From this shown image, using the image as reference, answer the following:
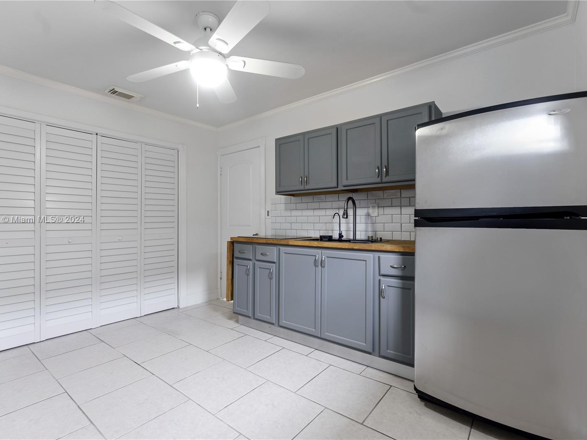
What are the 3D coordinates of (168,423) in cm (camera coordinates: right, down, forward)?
(-74, 120, 172)

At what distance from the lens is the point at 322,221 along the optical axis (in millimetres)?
3437

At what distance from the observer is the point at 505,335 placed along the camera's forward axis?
5.31 feet

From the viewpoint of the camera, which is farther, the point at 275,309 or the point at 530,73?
the point at 275,309

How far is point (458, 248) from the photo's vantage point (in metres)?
1.78

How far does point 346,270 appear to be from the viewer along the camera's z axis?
2532mm

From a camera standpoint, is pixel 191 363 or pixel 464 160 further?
pixel 191 363

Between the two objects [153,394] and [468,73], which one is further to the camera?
[468,73]

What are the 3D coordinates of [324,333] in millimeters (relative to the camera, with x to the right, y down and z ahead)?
(268, 1013, 2662)

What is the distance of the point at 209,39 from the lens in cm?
185

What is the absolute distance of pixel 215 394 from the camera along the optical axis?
79.1 inches

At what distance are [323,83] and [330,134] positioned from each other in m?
0.61

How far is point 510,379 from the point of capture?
1.61m

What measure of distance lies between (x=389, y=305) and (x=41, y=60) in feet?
12.0

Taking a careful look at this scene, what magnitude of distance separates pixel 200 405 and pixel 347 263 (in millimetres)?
1483

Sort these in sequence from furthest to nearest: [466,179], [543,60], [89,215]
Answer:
[89,215] → [543,60] → [466,179]

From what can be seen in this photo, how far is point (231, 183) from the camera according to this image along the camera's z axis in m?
4.46

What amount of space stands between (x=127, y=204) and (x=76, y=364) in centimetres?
184

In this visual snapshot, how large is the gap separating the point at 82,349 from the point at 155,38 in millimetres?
2836

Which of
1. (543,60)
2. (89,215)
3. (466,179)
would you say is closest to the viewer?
(466,179)

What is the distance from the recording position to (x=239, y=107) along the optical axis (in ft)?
12.5

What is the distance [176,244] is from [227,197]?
3.33 feet

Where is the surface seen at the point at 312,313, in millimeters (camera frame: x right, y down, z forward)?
(171, 857, 2747)
